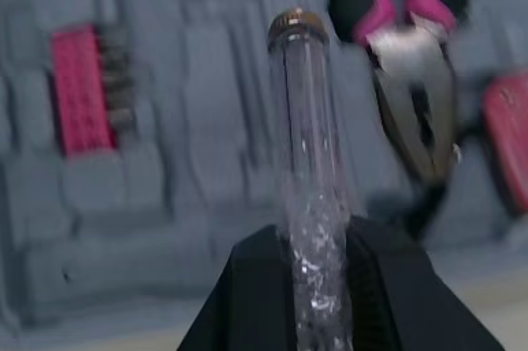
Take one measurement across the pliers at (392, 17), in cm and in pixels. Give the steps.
Actual span ~ 4.8 cm
Opposite edges: (334, 25), (467, 8)
Span in the image = sqrt((467 - 334)**2 + (25 - 8)**2) = 134 px
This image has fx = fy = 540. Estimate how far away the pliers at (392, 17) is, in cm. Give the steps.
Depth = focal length * actual span / span in the image = 540 * 4.8 / 134 = 19.3 cm
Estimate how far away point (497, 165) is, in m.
0.19
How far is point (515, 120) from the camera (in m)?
0.18
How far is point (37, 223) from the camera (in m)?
0.19
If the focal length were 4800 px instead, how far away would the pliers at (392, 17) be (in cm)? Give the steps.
Depth = focal length * actual span / span in the image = 4800 * 4.8 / 134 = 171.9 cm
